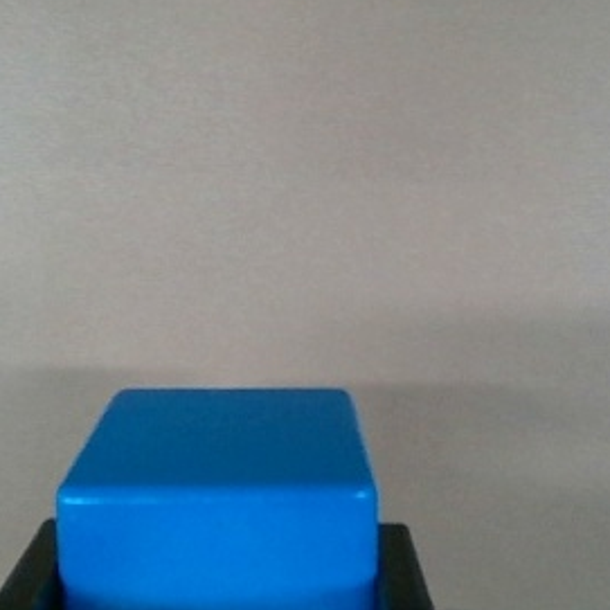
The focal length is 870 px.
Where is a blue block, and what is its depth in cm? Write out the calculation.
Position in the image: (217, 509)
Edges: (64, 582), (374, 582)
Apparent size = 374 - 64 = 310 px
Real size ≈ 4.7 cm
Distance from the camera = focal length × real size / apparent size = 870 × 4.7 / 310 = 13.2 cm
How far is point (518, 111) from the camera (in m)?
0.252
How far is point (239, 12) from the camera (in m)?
0.252
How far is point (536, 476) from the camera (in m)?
0.255
